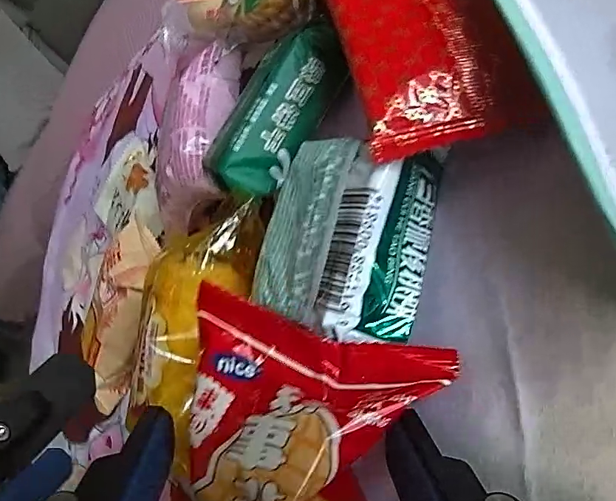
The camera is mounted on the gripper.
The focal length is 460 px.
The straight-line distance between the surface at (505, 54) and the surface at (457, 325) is 3 inches.
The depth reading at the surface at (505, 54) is 4 inches.
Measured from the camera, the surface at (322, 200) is 5 inches away.
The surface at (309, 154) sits 6 inches from the camera.
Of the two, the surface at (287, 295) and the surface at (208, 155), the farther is the surface at (208, 155).
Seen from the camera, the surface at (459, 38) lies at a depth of 4 inches.
